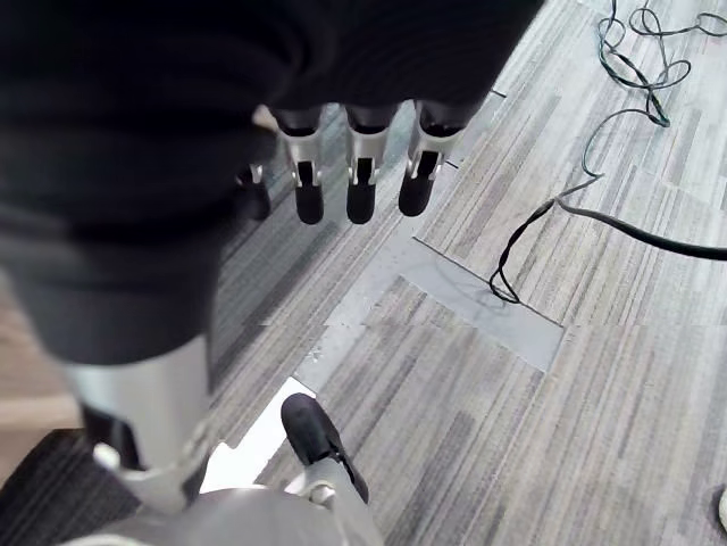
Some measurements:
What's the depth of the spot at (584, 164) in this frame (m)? 0.750 m
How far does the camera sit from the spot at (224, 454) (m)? 0.541 m
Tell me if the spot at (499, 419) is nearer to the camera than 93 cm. Yes
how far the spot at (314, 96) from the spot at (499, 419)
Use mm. 616 mm
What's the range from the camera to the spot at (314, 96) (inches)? 2.8 in
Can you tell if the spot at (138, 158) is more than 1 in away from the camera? Yes
